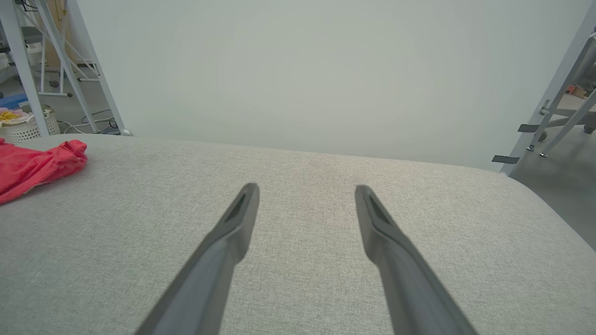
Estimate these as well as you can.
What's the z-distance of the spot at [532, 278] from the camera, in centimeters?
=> 25.2 cm.
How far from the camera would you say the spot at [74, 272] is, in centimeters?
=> 23.9 cm.
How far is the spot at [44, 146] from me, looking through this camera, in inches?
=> 18.8 in.
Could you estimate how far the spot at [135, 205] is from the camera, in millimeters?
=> 318 mm.
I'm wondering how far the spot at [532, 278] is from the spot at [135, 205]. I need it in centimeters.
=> 48.7 cm.
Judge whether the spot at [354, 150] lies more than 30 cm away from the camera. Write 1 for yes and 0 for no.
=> 1
